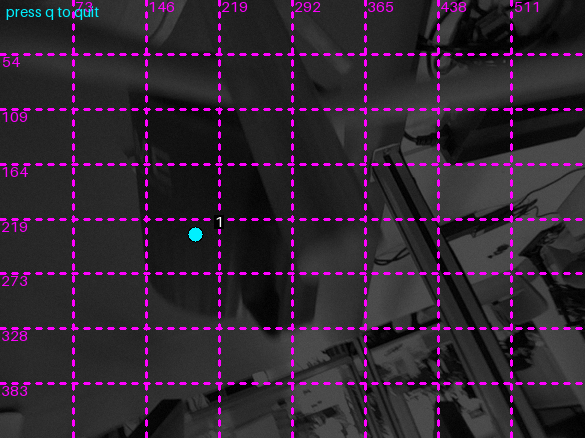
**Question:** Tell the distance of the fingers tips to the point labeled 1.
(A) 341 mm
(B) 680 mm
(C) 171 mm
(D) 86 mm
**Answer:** D

